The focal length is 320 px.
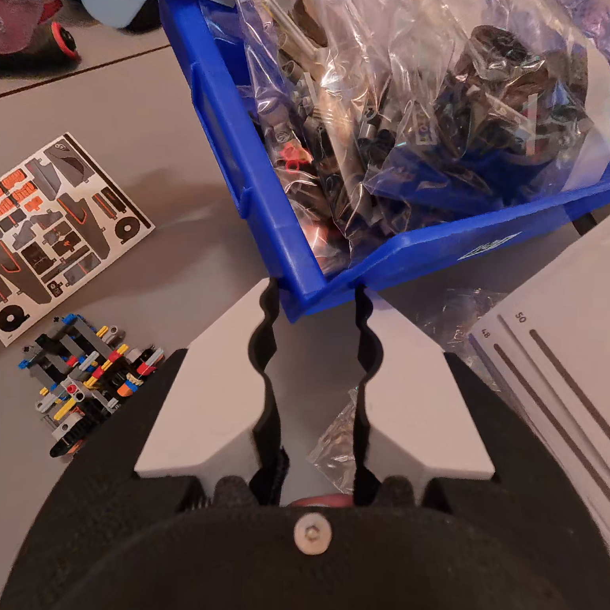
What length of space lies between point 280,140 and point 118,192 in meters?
0.220

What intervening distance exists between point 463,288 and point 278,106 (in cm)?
20.4

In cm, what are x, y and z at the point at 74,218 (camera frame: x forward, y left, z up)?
(31.2, 21.7, 8.1)

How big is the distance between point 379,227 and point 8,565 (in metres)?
0.352

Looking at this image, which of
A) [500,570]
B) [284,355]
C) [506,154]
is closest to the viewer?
[500,570]

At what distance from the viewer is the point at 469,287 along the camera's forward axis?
0.274m

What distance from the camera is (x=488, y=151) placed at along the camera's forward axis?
0.387 ft

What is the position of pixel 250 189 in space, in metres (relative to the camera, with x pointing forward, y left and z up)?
(0.149, 0.024, 0.053)

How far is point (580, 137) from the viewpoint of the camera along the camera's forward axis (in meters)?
0.119

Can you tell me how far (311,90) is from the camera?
0.153 metres

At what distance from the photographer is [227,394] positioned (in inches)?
3.07

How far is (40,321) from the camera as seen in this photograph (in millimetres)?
286

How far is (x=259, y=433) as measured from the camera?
0.070 meters

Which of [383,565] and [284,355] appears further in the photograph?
[284,355]

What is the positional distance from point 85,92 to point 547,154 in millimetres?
430

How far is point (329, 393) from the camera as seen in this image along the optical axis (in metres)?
0.258

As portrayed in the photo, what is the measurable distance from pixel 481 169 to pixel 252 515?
13.7 centimetres

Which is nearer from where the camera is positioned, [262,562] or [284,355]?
[262,562]

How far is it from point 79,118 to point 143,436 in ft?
1.320

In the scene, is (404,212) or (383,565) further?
(404,212)

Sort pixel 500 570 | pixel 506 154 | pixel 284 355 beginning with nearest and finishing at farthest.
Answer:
pixel 500 570 → pixel 506 154 → pixel 284 355

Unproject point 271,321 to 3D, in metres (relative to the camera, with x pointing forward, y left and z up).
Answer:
(0.121, 0.013, -0.007)

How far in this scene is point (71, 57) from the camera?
1.175 ft
